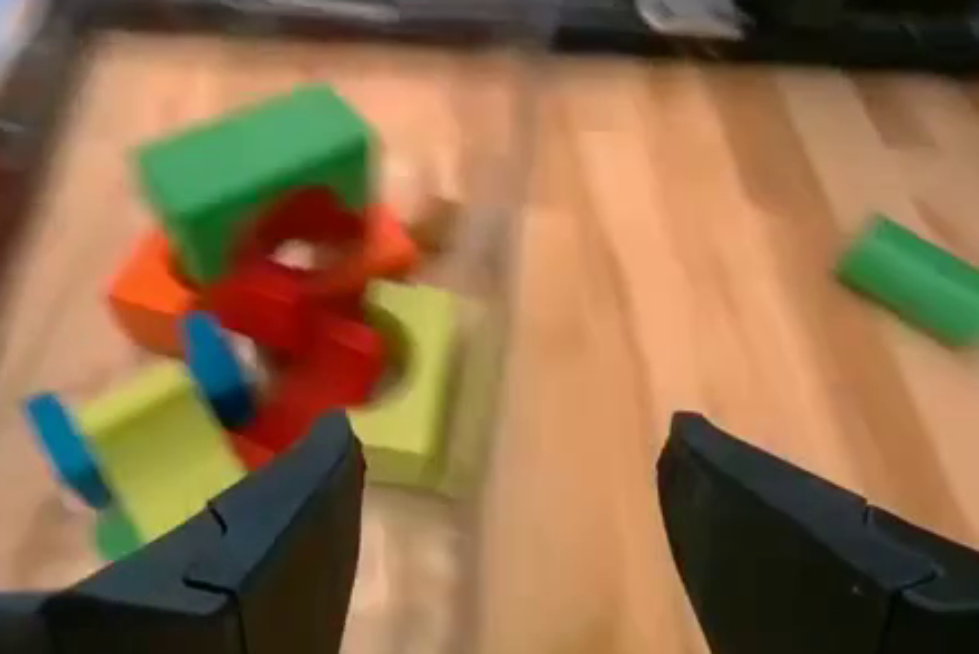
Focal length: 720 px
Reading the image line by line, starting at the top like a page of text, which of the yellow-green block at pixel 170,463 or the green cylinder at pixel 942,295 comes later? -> the yellow-green block
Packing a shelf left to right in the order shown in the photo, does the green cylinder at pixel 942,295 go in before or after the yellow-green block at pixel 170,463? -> after
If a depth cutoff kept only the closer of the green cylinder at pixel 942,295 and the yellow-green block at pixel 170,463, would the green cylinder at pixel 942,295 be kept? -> no
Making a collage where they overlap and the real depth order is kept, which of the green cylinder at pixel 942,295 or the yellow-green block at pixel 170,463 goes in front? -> the yellow-green block
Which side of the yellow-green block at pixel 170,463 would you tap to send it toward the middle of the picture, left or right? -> left
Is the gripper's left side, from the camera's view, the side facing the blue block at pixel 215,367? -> yes
